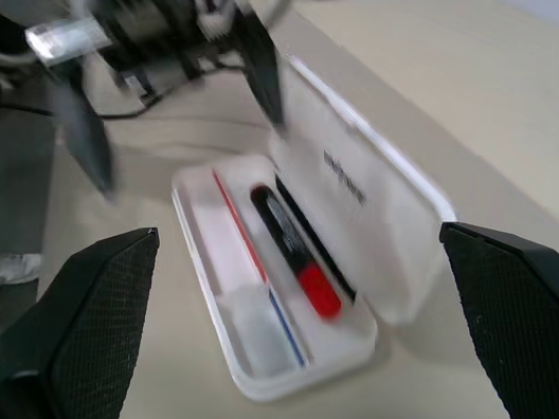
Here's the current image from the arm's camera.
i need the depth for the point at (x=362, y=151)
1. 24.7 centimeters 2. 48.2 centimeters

1. 24.7 centimeters

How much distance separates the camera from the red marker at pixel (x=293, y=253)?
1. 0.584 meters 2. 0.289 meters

2. 0.289 meters

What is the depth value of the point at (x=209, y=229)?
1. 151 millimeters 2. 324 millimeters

2. 324 millimeters

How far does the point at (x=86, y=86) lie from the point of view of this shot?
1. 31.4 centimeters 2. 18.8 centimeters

2. 18.8 centimeters

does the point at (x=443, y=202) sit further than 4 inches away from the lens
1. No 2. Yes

2. Yes

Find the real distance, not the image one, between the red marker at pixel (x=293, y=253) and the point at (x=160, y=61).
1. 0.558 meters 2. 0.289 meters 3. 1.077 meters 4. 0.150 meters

4. 0.150 meters

